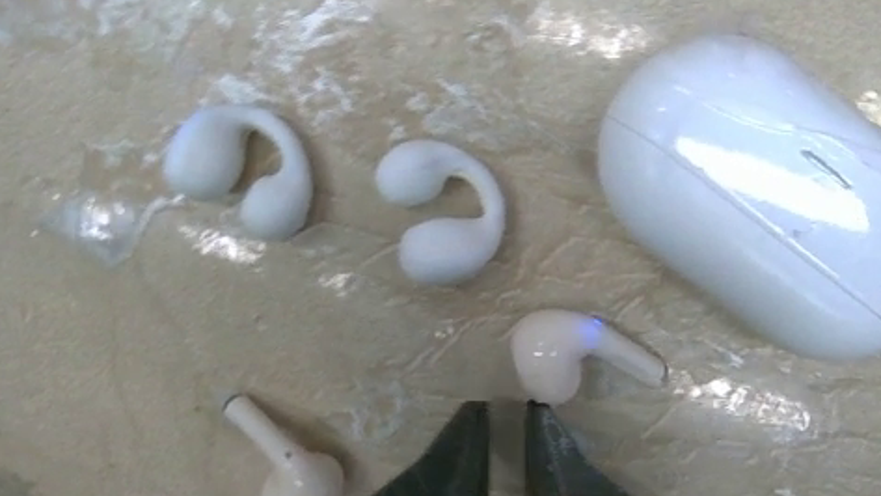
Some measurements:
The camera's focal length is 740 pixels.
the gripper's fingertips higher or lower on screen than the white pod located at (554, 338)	Lower
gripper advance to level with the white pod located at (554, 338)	1.4 cm
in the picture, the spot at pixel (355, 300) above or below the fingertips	Above
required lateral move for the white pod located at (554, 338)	Right
